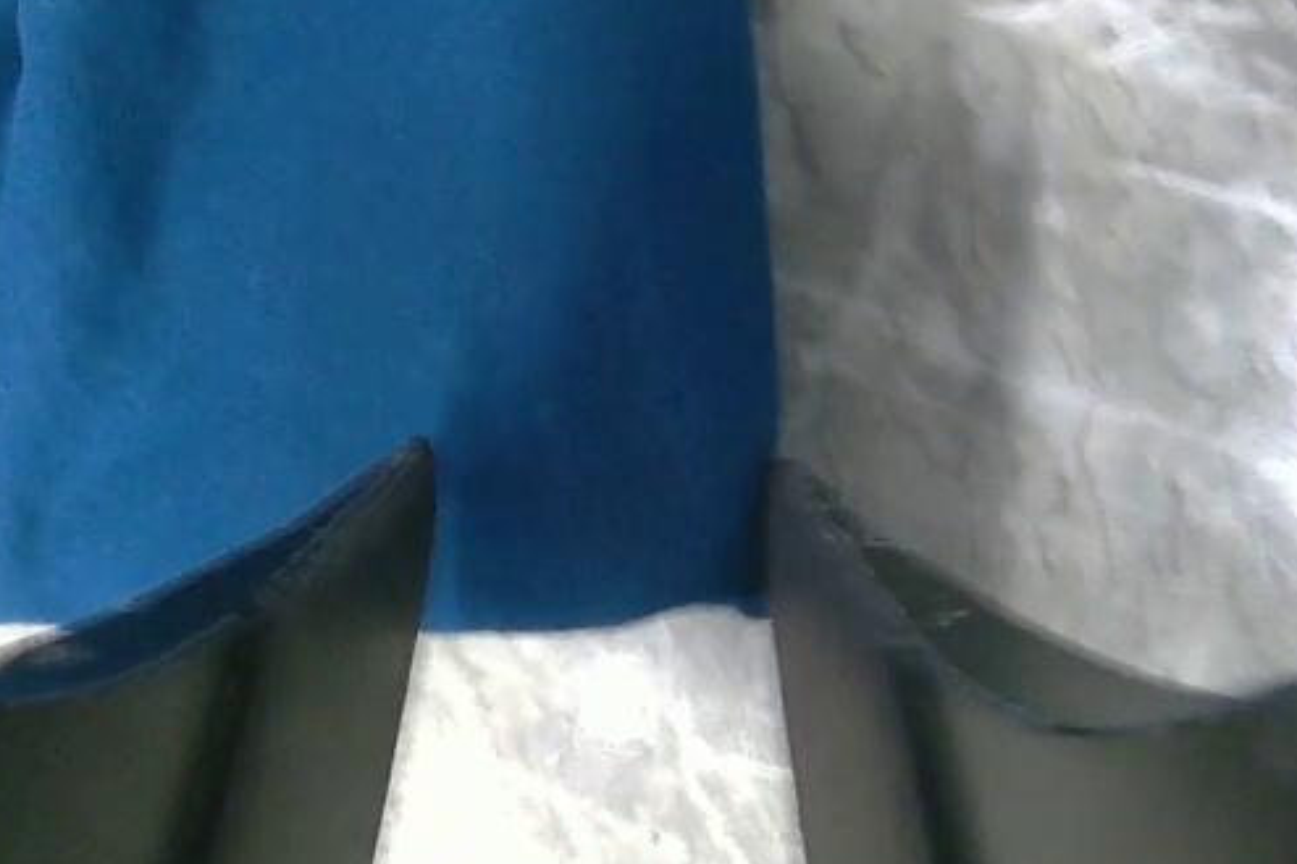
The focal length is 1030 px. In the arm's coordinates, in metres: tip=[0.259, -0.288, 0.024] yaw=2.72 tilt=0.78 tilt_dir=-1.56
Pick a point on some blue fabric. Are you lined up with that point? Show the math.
Blue fabric: pixel (279, 74)
Going straight down, the gripper lands at: (611, 469)
Gap right in the picture ≈ -0.051 m
Gap up in the picture ≈ 0.058 m
Picture right, in the arm's axes = (cos(yaw), sin(yaw)) = (cos(2.72), sin(2.72)) = (-0.912, 0.409)
Picture up, in the arm's axes = (-sin(yaw), cos(yaw)) = (-0.409, -0.912)
Move = gap right × picture right + gap up × picture up = -0.051 × (-0.912, 0.409) + 0.058 × (-0.409, -0.912) = (0.023, -0.074) m
Target = tip + move = (0.259, -0.288) + (0.023, -0.074) = (0.282, -0.362) m
Length of the move = √(0.023² + (-0.074)²) = 0.077 m
Lined up (within 0.02 m)? 0.077 ≥ 0.02, so no
